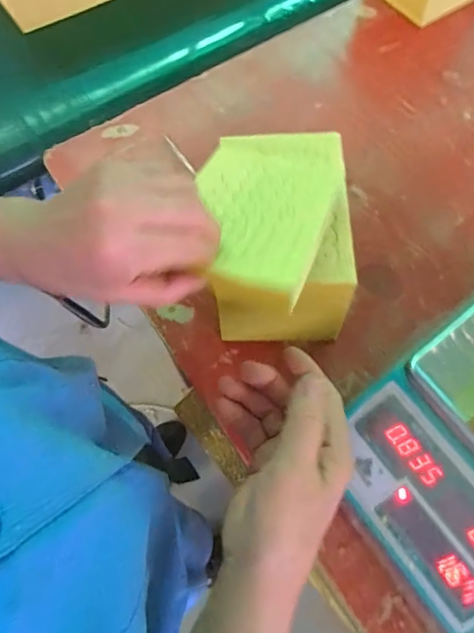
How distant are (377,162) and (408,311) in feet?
0.65

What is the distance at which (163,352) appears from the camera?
1.35 m

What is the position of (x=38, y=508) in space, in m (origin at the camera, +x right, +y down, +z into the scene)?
(-0.094, 0.089, 0.222)

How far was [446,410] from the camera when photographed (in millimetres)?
344

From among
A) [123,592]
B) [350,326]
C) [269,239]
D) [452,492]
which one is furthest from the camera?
[350,326]

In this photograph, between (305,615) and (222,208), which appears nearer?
(222,208)

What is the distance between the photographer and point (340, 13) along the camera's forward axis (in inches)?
24.81

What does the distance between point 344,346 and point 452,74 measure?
0.43 meters

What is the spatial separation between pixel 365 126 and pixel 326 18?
21.1 cm

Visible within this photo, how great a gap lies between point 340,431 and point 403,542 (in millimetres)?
128

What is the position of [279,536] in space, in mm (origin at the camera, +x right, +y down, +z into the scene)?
(24, 119, 258)

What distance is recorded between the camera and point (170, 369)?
53.31 inches

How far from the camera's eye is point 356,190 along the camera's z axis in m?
0.52

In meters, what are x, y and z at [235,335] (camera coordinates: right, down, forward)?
(-0.001, 0.017, 0.453)

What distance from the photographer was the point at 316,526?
26.6 centimetres

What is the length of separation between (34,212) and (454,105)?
553 millimetres

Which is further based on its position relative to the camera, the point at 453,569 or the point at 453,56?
the point at 453,56

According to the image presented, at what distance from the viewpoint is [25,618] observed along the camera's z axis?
0.20 metres

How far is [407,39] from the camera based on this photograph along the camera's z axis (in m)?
0.61

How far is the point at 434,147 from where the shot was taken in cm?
54.3

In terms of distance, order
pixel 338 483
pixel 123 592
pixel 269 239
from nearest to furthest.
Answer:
1. pixel 123 592
2. pixel 338 483
3. pixel 269 239

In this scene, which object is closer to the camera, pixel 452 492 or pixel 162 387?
pixel 452 492

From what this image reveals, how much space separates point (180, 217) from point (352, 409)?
0.728 feet
